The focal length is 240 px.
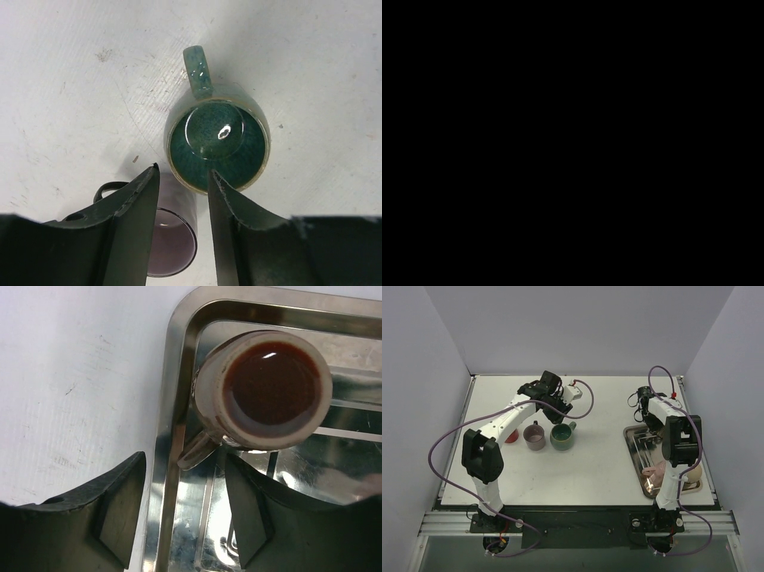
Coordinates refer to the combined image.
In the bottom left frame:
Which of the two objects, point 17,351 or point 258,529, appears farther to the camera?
point 17,351

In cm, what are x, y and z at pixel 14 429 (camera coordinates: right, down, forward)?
(-13.4, 0.1, 17.9)

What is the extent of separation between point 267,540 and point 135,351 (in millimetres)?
145

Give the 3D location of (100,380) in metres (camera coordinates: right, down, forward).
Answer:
(-0.065, -0.035, 0.171)

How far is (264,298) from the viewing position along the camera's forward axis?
151mm

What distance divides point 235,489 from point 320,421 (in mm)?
51

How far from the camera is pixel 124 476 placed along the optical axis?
99 mm

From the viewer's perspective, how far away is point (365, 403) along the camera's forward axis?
16.4 cm

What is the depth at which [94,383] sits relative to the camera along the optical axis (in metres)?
0.171

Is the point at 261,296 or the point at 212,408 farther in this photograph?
the point at 261,296

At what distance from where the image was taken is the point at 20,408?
0.578ft

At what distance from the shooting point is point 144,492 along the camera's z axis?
0.596 ft

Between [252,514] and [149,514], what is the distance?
0.375 ft

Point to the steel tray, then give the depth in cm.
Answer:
(173, 405), 16.2 cm

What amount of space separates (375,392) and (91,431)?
206mm

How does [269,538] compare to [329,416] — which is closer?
[269,538]

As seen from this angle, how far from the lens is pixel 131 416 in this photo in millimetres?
174

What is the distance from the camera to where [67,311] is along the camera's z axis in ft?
0.539
